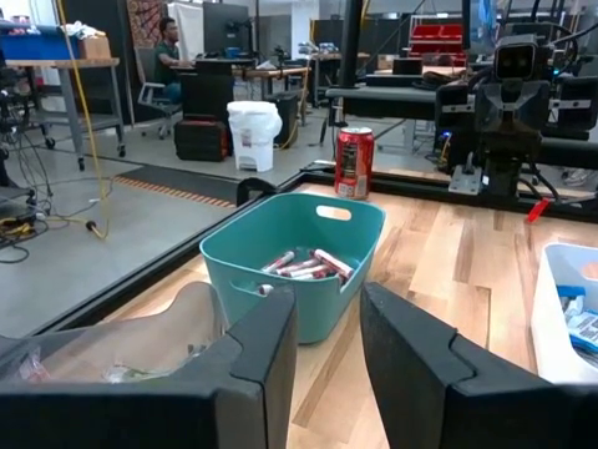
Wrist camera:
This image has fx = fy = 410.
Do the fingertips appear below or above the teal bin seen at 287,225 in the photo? below
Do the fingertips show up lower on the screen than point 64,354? no
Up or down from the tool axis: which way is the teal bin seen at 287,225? down
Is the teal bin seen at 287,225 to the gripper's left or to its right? left
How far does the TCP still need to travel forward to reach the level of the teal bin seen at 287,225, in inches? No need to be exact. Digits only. 16
